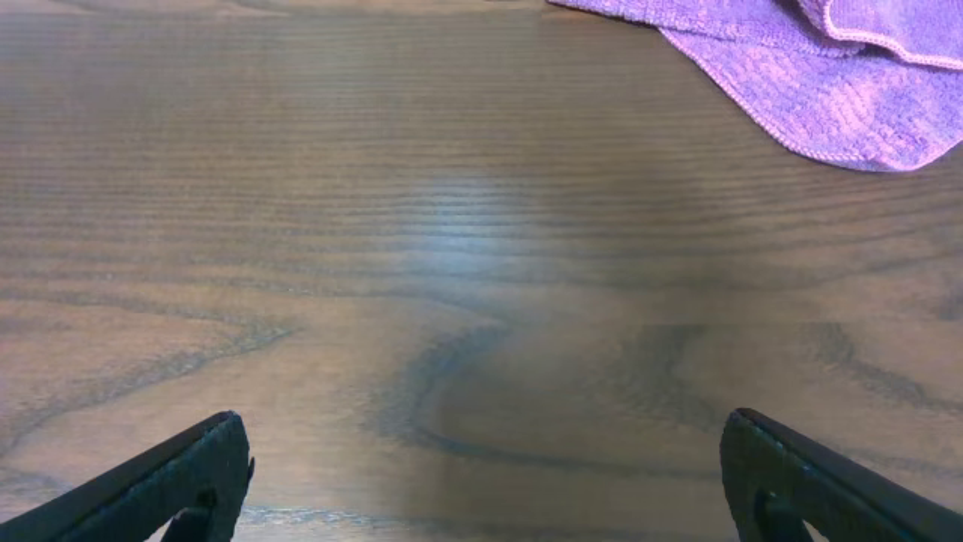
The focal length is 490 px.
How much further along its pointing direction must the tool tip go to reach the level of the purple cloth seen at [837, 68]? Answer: Close to 189 mm.
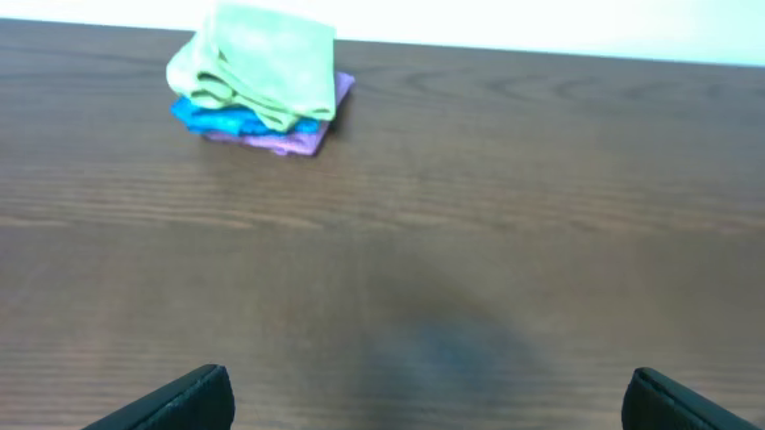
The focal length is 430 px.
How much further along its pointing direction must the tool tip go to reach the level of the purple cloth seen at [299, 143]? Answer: Close to 355 mm.
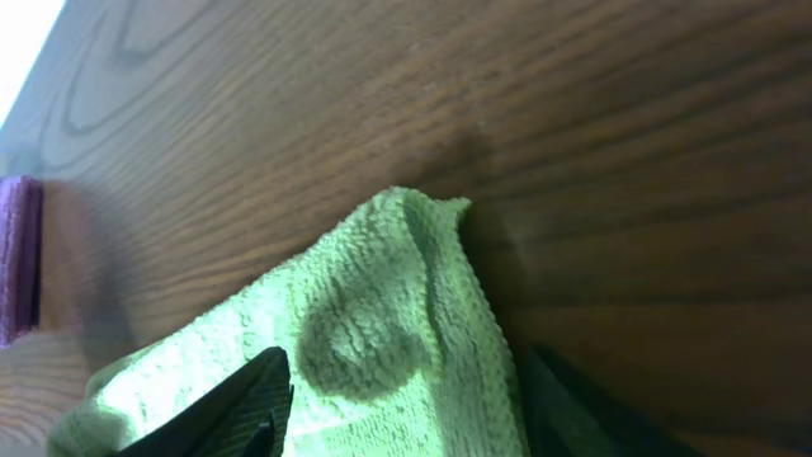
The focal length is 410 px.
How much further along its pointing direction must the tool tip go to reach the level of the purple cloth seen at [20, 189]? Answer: Close to 256 mm.
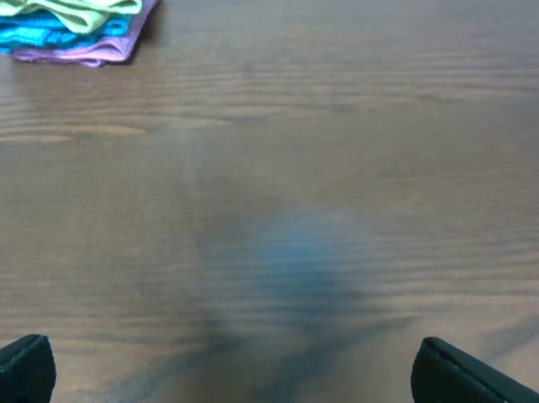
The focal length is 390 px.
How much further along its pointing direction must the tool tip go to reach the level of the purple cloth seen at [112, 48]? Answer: Close to 325 mm.
